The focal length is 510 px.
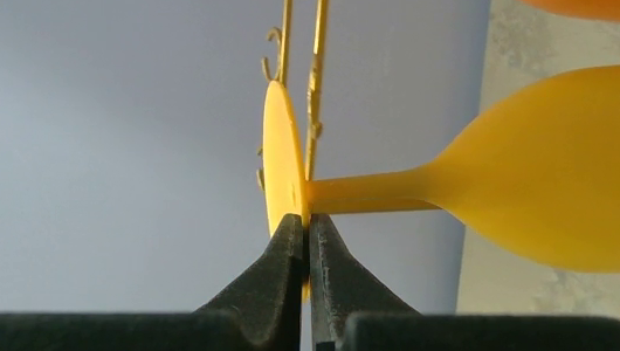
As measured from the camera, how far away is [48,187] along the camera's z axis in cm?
59.1

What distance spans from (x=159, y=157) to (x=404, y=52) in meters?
0.335

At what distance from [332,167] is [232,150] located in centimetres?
13.3

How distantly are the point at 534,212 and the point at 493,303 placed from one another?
21.43 inches

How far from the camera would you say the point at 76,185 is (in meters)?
0.596

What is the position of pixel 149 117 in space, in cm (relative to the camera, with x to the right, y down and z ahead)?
(-19.0, -6.8, 59.9)

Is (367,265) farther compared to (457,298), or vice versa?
(457,298)

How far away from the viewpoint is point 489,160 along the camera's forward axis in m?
0.157

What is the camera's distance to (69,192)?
59.7cm

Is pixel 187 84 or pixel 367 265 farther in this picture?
pixel 367 265

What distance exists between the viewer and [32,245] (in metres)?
0.600

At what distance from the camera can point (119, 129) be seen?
59.4 centimetres

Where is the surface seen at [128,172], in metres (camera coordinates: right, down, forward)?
(-0.217, -0.004, 0.606)

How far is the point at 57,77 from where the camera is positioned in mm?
567

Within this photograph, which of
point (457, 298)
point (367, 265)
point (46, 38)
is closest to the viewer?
point (46, 38)

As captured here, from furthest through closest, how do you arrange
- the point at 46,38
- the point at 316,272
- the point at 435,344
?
1. the point at 46,38
2. the point at 316,272
3. the point at 435,344

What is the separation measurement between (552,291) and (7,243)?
0.621m

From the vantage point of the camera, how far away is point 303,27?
2.016 ft

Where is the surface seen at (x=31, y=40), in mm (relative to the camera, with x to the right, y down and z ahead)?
(-306, -148, 553)

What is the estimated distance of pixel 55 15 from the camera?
55.2 cm

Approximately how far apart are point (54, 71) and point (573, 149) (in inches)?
22.08

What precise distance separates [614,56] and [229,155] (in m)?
0.424

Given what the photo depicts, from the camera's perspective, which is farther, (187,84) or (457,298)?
(457,298)
